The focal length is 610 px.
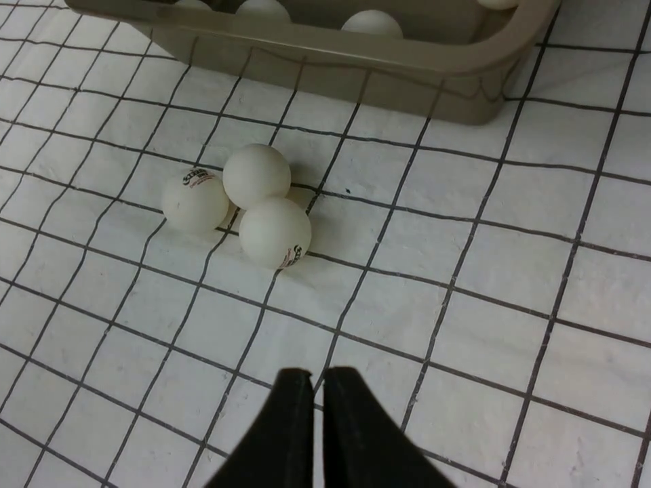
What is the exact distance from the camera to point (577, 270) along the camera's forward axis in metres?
0.300

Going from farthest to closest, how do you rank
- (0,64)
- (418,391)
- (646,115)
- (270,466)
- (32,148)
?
1. (0,64)
2. (32,148)
3. (646,115)
4. (418,391)
5. (270,466)

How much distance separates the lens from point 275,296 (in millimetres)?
344

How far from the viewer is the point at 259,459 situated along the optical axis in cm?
8.2

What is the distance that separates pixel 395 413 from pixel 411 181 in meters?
0.129

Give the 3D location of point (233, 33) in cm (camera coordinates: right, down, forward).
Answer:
(-4.8, -10.9, 32.0)

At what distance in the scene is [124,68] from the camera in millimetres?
476

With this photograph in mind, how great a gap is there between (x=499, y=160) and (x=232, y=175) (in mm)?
147

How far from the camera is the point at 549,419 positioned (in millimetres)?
275

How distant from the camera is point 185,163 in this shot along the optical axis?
41.2cm

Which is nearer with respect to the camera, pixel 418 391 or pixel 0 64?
pixel 418 391

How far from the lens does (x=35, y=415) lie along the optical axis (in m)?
0.362

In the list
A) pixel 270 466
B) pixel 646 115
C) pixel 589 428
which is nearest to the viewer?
pixel 270 466

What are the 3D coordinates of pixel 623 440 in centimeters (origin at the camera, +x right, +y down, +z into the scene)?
(12.4, 8.3, 26.3)

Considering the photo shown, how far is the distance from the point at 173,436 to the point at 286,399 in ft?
0.835

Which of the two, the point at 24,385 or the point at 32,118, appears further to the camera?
the point at 32,118

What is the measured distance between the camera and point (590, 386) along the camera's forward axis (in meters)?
0.276

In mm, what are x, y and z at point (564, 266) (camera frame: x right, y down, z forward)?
(115, 11, 303)

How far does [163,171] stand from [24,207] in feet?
0.376

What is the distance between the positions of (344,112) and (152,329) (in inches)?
7.02

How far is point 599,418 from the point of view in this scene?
10.62 inches

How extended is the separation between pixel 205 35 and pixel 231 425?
21.0cm

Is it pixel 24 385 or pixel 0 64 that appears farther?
pixel 0 64
